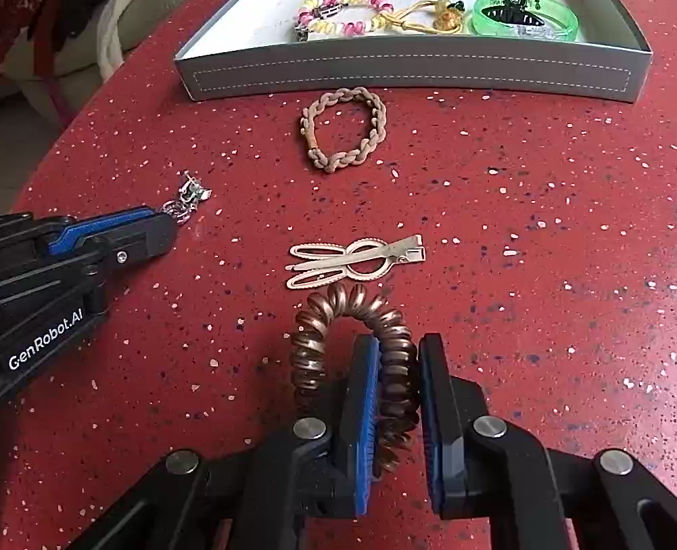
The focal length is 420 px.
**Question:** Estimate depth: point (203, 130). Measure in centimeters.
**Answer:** 23.9 cm

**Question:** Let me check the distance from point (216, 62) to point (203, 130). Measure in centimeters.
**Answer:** 4.3 cm

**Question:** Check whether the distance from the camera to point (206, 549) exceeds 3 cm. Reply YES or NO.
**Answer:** YES

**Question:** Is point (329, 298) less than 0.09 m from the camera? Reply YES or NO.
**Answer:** NO

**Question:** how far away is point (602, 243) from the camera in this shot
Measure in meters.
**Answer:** 0.144 m

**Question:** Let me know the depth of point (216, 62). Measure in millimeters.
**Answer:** 224 mm

